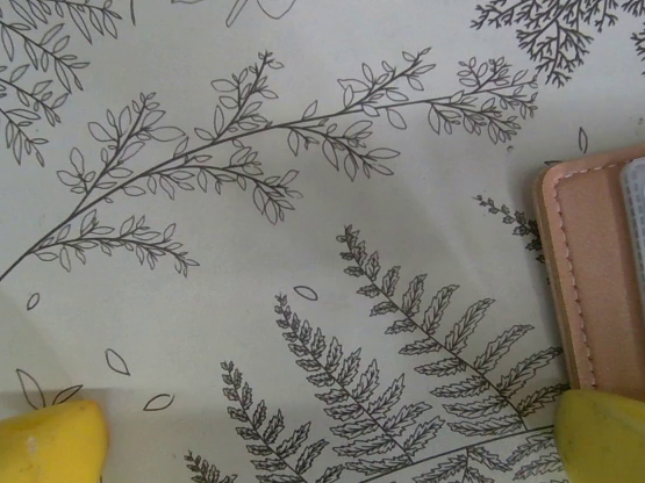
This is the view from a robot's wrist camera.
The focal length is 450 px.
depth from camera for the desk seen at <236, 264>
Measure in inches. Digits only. 3.7
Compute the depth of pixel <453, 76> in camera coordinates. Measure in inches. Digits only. 3.7
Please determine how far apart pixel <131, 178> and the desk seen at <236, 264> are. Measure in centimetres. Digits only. 2.9
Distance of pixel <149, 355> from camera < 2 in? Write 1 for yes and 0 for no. 0
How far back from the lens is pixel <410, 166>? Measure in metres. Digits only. 0.095
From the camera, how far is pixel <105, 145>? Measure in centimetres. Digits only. 9.6
